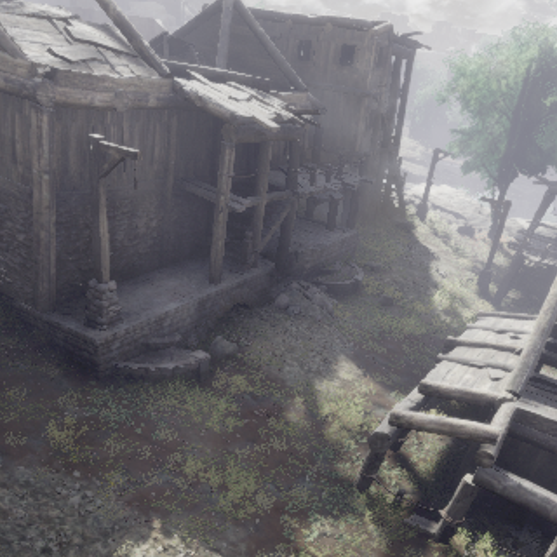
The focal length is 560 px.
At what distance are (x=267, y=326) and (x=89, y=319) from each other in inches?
267

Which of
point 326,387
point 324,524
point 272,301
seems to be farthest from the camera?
point 272,301

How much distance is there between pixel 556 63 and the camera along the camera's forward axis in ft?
115

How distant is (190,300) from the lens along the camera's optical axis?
17.4 meters

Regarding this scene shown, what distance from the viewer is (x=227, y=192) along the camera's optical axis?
18.2m

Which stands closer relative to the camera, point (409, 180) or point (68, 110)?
point (68, 110)

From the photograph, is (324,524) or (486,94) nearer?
(324,524)

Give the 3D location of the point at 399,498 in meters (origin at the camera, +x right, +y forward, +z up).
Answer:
(3.00, 13.03, -5.46)

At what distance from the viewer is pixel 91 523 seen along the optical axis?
34.9ft

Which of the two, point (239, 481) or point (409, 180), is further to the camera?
point (409, 180)

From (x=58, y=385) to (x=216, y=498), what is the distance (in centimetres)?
517

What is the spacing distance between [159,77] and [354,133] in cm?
1447

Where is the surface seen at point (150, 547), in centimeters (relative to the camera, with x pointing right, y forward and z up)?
(-257, 1047, -540)

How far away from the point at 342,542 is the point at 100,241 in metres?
9.40

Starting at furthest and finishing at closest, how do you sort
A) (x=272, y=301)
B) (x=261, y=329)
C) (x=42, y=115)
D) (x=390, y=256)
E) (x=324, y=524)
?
(x=390, y=256) → (x=272, y=301) → (x=261, y=329) → (x=42, y=115) → (x=324, y=524)

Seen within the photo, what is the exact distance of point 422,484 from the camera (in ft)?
47.1

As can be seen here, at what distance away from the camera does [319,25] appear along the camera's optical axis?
2991 centimetres

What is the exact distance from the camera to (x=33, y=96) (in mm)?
14168

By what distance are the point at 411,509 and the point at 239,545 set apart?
463 cm

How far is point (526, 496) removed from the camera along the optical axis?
11.3 meters

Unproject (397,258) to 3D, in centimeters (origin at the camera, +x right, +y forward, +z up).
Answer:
(647, 3064, 89)

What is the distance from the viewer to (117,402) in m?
14.1

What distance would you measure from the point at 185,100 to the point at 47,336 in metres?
8.37
